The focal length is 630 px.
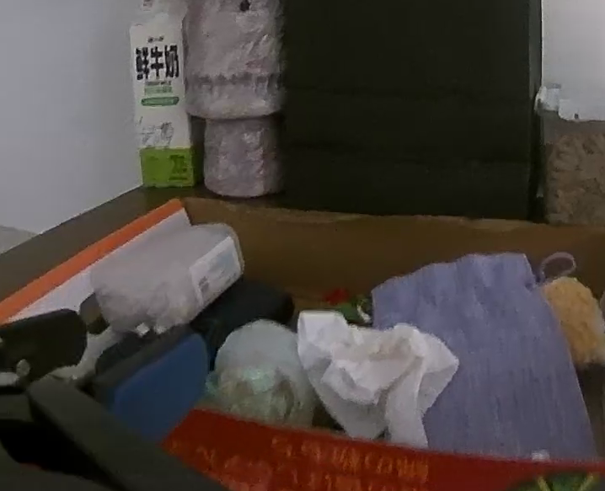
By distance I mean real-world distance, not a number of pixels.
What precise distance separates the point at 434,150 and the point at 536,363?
1.137 feet

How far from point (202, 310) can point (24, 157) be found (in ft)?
2.686

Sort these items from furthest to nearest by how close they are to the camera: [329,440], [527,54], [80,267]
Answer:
[527,54]
[80,267]
[329,440]

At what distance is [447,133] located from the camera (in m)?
0.587

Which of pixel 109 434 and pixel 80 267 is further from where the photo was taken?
pixel 80 267

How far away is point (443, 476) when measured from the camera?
0.680 feet

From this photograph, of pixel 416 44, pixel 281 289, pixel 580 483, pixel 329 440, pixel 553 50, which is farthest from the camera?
pixel 553 50

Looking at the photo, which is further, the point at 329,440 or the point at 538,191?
the point at 538,191

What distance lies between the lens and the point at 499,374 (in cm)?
28.7

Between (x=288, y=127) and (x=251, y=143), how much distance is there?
6.1 cm

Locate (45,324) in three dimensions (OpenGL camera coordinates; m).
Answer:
(-0.080, -0.025, -0.183)

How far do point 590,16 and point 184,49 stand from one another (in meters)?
0.470

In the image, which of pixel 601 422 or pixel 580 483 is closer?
pixel 580 483

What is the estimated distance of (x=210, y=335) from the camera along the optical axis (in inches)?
14.55

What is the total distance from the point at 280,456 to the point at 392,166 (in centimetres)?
43.7

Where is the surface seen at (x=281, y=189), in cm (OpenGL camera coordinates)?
(-2.5, 6.5, -73.9)

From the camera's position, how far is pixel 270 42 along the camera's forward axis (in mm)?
659

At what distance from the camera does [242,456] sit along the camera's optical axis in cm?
23.9

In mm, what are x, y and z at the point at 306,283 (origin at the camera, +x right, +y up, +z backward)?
(2, -28, -464)

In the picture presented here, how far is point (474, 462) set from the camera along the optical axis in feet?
0.657

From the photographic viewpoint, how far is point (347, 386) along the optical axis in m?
0.280

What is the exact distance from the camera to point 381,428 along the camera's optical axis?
0.909ft

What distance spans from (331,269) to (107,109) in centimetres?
61.3
